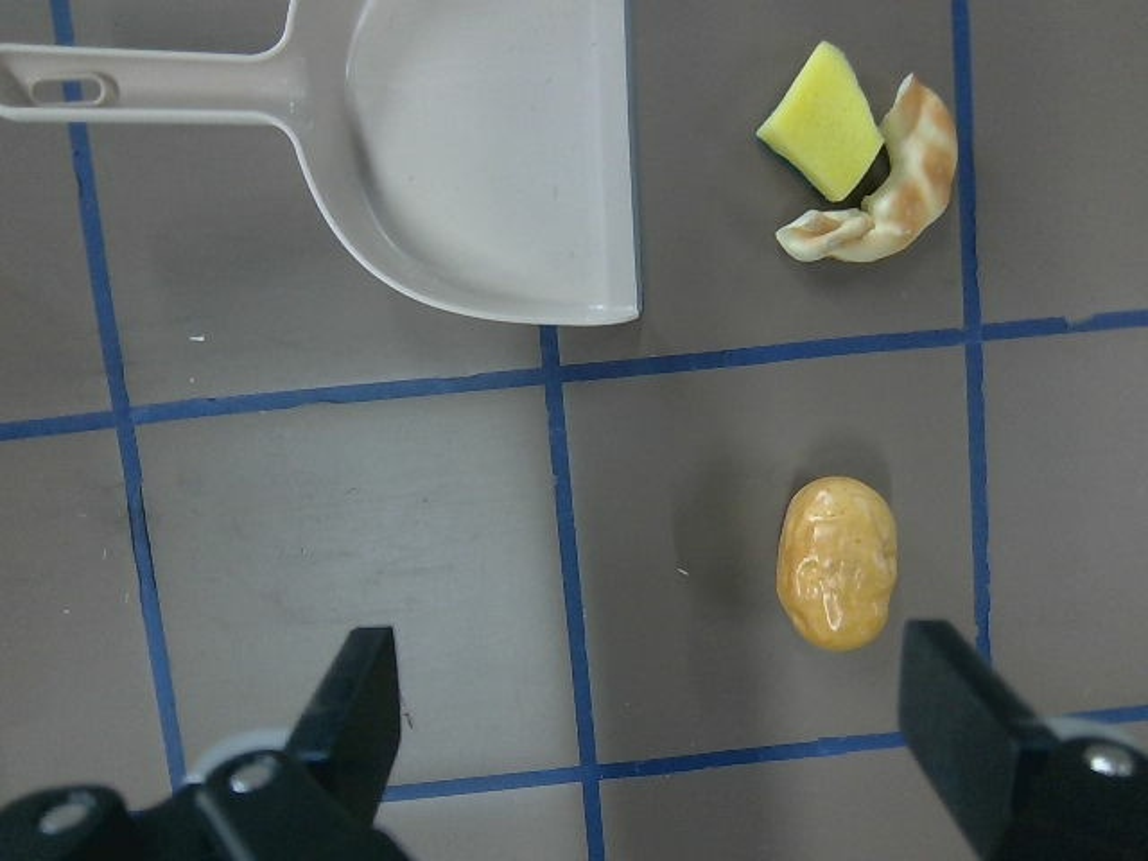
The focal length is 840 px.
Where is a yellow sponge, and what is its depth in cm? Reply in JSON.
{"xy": [822, 130], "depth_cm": 43.1}
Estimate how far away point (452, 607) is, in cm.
48.3
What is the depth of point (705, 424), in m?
0.476
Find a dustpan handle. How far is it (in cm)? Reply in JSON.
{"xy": [117, 85], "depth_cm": 37.5}
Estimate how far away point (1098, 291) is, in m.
0.473
